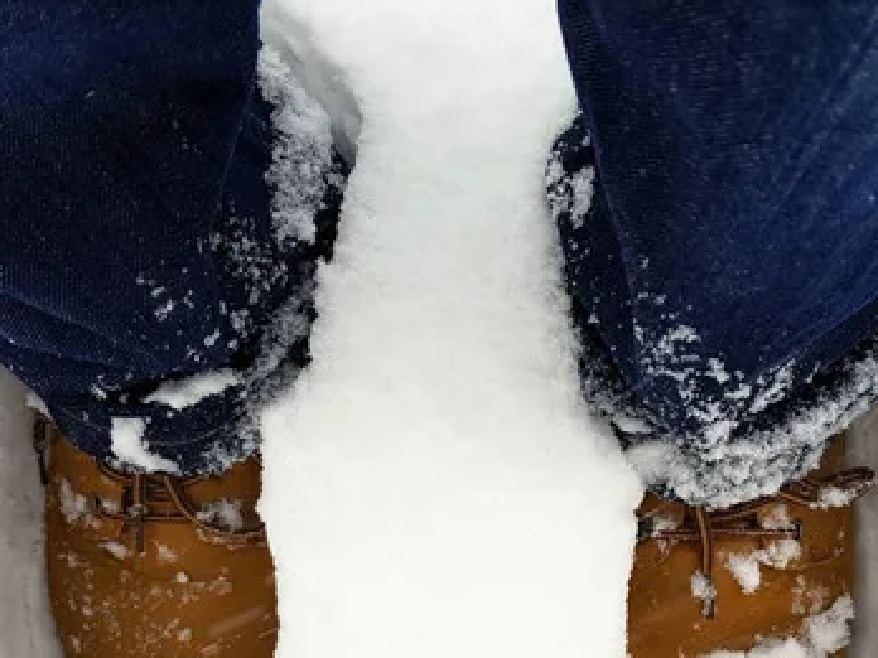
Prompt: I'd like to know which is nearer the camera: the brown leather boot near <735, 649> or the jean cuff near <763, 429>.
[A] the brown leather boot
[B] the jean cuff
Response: B

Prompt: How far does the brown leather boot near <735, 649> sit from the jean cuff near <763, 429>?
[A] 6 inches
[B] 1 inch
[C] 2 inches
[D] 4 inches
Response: A

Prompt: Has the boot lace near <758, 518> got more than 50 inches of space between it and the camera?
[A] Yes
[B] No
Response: B

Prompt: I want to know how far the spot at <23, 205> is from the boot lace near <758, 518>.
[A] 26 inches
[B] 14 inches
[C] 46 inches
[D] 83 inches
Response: B

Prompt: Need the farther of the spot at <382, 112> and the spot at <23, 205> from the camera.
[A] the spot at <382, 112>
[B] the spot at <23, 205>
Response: A

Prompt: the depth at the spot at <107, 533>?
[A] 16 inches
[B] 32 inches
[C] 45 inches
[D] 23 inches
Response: B

